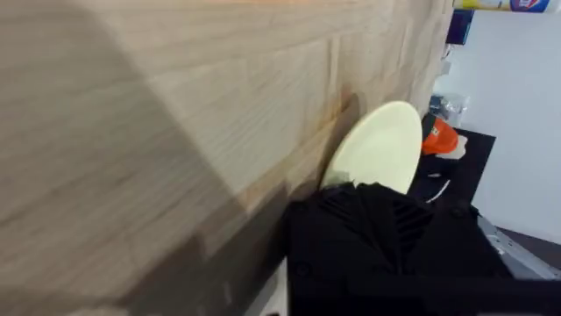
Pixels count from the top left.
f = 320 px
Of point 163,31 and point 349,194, point 349,194 is higher.
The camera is 5.3 cm above the table.
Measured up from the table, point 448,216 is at 6.6 cm.
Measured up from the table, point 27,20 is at 0.0 cm.
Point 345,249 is 3.7 cm above the table.
